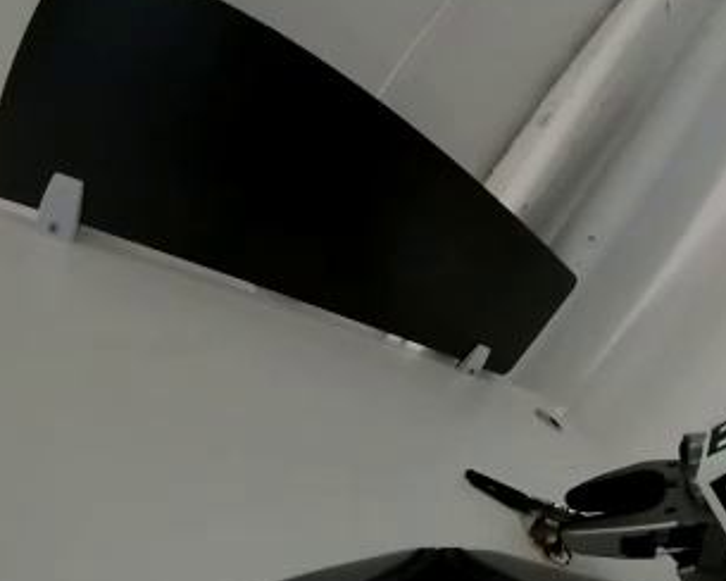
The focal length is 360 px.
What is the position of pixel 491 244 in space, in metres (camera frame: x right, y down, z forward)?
(0.184, -0.073, 0.513)

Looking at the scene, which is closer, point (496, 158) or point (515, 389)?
point (496, 158)

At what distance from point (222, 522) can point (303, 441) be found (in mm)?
97

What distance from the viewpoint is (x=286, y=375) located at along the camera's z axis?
1.081ft

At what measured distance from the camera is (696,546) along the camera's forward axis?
141 millimetres

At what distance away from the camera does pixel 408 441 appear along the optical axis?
1.047 feet

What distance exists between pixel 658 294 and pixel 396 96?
74.3cm

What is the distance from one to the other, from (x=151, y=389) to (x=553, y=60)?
2.441ft

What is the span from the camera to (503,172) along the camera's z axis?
57.6 centimetres

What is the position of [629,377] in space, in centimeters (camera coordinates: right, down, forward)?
(64.1, 18.3, 70.0)

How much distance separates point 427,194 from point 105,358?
374 mm

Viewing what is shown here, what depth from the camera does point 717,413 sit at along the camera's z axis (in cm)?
51.6

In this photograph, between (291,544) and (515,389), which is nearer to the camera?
(291,544)

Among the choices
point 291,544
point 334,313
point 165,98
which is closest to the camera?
point 291,544

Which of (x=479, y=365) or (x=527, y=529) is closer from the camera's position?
(x=527, y=529)

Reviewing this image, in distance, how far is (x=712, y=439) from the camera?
16.1 centimetres

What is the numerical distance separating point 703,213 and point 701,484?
2.932 feet

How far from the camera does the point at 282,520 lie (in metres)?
0.18

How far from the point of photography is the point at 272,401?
11.23 inches

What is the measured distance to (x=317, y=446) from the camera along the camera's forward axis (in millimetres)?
258

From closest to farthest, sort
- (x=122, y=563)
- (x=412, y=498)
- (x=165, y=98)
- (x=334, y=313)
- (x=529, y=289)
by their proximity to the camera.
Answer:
(x=122, y=563)
(x=412, y=498)
(x=165, y=98)
(x=334, y=313)
(x=529, y=289)

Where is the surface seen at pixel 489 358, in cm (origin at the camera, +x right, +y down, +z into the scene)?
(23.0, 11.9, 62.1)

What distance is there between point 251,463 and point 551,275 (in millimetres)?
558
